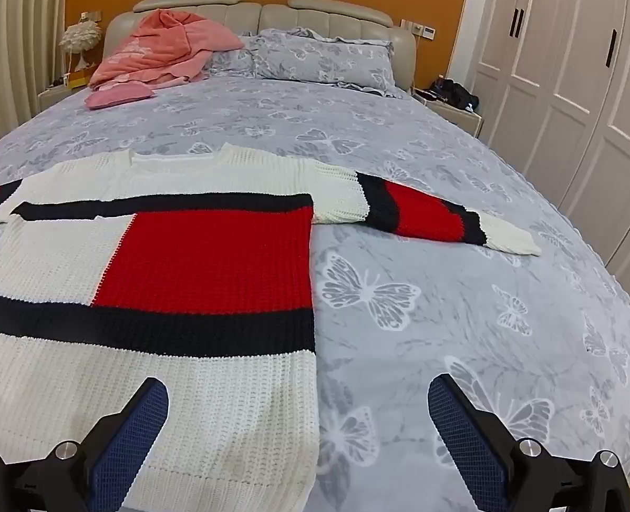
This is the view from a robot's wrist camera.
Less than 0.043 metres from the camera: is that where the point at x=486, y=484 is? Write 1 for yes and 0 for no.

0

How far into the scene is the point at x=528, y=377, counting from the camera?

Around 0.273 metres

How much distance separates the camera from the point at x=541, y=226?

Around 0.581 metres

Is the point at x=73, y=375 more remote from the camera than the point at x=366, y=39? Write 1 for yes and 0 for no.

0

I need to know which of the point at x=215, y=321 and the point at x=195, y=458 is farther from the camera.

The point at x=215, y=321

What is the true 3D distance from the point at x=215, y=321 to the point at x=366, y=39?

Around 1.833 metres

